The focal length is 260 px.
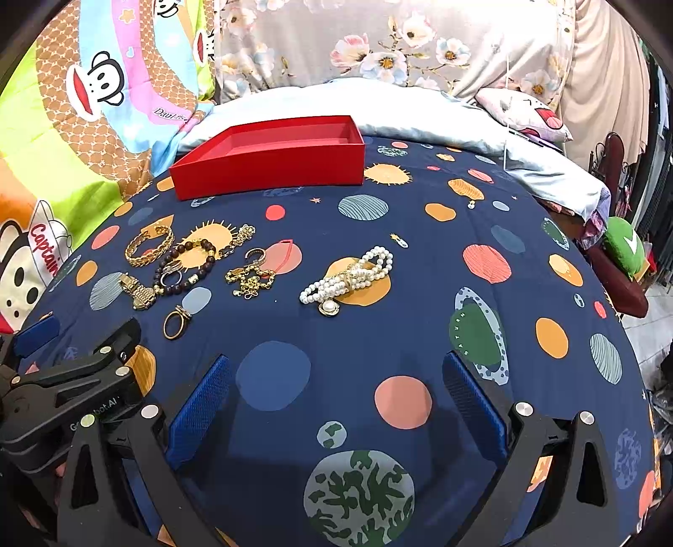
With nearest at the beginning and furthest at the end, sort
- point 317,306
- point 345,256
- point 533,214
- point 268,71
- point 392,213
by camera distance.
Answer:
point 317,306 < point 345,256 < point 392,213 < point 533,214 < point 268,71

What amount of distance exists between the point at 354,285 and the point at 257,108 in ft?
2.438

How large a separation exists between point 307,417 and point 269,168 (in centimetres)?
25.5

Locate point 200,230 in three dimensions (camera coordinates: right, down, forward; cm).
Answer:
(-14.0, -5.4, 23.5)

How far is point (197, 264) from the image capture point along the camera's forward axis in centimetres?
20.1

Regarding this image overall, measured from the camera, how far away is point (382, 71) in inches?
35.77

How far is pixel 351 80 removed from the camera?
37.07 inches

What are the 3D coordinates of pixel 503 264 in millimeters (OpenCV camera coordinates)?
(145, -17, 196)

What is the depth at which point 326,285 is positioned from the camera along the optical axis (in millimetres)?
167

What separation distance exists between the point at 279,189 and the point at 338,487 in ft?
0.946

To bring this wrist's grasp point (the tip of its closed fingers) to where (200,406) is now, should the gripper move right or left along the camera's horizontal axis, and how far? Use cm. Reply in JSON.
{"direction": "left", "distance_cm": 5.1}

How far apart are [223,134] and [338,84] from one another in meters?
0.864

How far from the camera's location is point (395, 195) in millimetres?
273

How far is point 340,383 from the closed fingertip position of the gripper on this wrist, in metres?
0.016

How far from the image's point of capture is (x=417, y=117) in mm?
542

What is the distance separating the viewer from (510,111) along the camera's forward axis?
2.255 ft

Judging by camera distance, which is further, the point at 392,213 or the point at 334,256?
the point at 392,213

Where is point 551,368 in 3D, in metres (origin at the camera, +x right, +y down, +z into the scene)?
(0.144, 0.058, 0.125)

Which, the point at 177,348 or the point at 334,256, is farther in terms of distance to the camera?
the point at 334,256

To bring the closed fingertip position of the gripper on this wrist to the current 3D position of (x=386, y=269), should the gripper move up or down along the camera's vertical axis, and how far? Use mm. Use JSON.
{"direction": "up", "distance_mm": 46}

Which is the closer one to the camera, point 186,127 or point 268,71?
point 186,127

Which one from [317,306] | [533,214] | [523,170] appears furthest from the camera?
[523,170]

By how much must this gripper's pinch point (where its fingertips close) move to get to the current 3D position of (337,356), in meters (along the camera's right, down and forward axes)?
(-0.001, 0.005, 0.013)

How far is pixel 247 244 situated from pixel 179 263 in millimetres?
64

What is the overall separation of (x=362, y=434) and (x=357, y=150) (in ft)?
0.864

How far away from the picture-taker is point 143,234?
0.228m

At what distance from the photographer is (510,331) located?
0.148m
